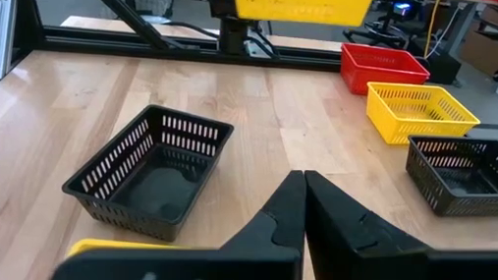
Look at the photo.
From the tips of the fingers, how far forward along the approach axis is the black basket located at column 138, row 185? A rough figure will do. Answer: 21 centimeters
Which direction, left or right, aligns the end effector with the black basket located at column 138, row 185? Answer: left
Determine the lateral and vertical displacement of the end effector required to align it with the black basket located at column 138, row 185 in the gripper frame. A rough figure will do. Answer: left 16 centimeters / down 13 centimeters
